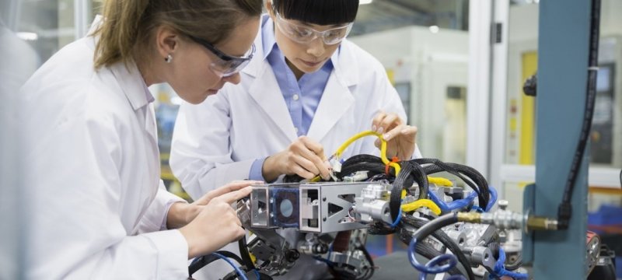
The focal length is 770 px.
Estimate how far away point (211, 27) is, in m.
1.284
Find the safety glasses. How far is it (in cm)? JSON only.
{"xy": [311, 33], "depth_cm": 153.5}
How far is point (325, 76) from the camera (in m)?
1.804
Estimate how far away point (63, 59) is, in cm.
123.8
